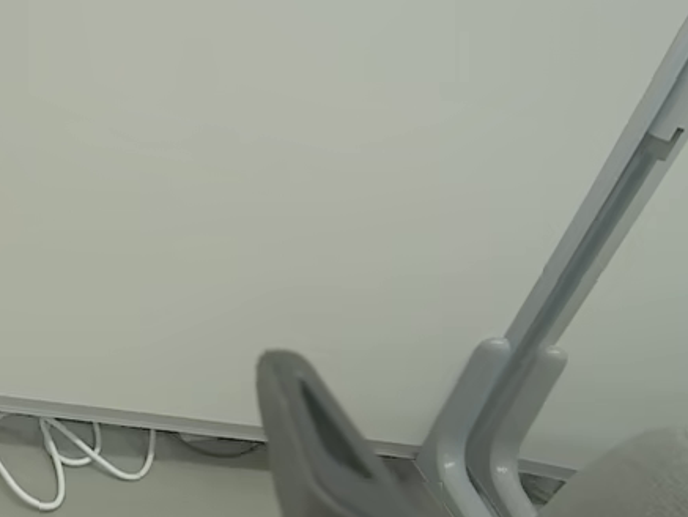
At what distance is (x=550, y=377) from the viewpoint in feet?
3.240

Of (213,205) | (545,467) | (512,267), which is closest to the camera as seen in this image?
(213,205)

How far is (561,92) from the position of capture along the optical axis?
808mm

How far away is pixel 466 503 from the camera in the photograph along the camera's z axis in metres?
0.929

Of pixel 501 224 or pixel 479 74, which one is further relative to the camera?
pixel 501 224

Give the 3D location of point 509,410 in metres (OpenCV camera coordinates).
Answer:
(0.193, 0.184, 0.989)

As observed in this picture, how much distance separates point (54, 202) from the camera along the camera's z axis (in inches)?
26.37

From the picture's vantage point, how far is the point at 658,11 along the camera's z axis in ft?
2.639

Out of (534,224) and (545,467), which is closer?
(534,224)

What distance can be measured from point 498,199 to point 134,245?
0.369m

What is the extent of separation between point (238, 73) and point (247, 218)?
0.458ft

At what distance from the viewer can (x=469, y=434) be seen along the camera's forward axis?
3.330 feet

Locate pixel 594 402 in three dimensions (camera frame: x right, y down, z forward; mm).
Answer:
(302, 182, 1046)

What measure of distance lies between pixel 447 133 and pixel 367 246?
0.131m

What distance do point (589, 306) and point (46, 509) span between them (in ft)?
2.116

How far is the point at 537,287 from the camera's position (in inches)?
36.30

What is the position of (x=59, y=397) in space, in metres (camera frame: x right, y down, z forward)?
(-0.297, 0.147, 0.767)

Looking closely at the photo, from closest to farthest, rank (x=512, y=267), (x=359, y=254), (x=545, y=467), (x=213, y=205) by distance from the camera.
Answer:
(x=213, y=205) → (x=359, y=254) → (x=512, y=267) → (x=545, y=467)

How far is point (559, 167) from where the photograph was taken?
0.851 m

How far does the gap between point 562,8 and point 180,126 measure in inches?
14.02

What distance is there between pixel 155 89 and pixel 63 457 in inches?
16.59

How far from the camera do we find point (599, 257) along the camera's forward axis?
92.4 cm

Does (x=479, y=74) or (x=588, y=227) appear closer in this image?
(x=479, y=74)
